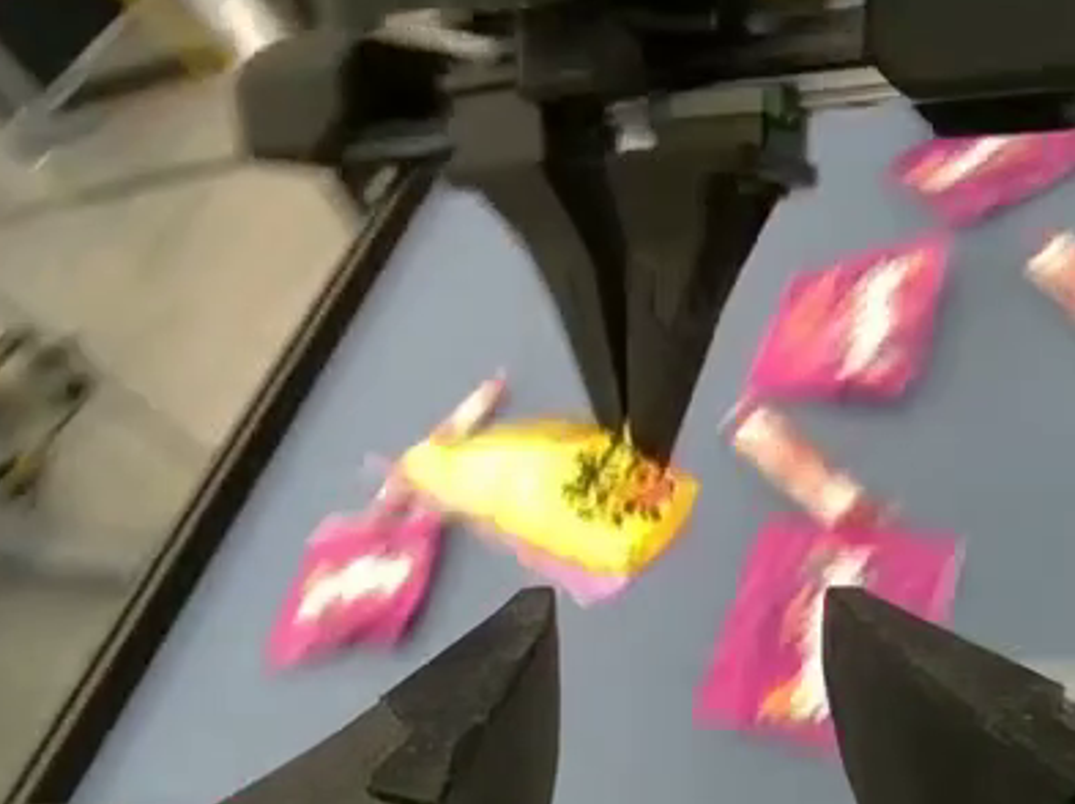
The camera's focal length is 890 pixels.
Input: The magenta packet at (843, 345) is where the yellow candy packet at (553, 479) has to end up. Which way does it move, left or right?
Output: Right
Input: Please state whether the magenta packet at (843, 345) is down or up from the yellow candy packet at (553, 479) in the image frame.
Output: Up
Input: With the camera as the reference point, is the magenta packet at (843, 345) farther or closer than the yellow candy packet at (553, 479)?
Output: Farther
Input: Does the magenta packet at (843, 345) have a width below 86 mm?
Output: Yes
